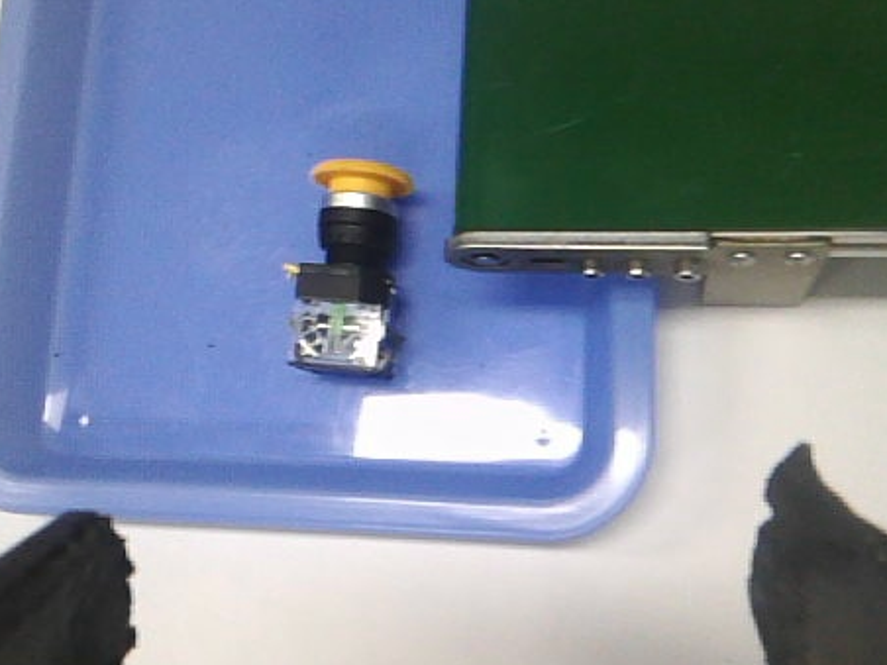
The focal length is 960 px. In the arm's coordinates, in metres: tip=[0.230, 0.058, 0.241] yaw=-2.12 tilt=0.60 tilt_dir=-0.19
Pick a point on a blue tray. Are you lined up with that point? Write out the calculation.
Blue tray: at (189, 59)
Spot straight below the gripper: (572, 576)
Gap right in the image: about -0.162 m
Gap up in the image: about 0.208 m
Image right, in the arm's axes = (cos(yaw), sin(yaw)) = (cos(-2.12), sin(-2.12)) = (-0.522, -0.853)
Image up, in the arm's axes = (-sin(yaw), cos(yaw)) = (0.853, -0.522)
Move = gap right * image right + gap up * image up = -0.162 * (-0.522, -0.853) + 0.208 * (0.853, -0.522) = (0.262, 0.030) m
New position = tip + move = (0.230, 0.058) + (0.262, 0.030) = (0.492, 0.088) m
Distance to move = sqrt(0.262^2 + 0.030^2) = 0.264 m
Lined up (within 0.02 m)? 0.264 >= 0.02, so no
